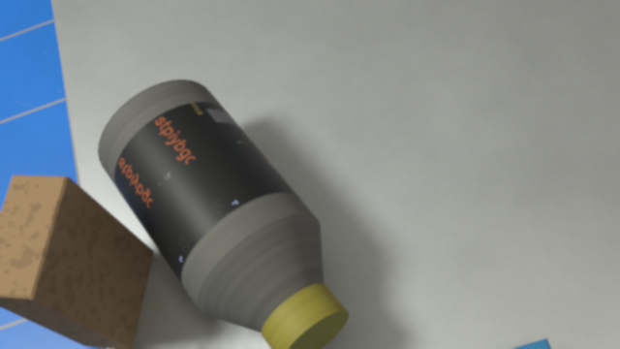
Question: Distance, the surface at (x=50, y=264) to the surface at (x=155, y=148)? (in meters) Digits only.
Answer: 0.059

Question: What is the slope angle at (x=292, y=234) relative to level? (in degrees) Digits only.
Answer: 51

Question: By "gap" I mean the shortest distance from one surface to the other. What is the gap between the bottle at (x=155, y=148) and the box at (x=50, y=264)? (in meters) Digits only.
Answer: 0.005

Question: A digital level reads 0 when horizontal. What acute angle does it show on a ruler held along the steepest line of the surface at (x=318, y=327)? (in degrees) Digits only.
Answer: 89

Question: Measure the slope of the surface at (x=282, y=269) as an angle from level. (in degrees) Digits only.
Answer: 37

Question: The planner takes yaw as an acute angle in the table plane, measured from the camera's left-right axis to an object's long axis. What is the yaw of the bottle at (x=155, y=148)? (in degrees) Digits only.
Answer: 53

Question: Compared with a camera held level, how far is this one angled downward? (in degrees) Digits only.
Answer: 62

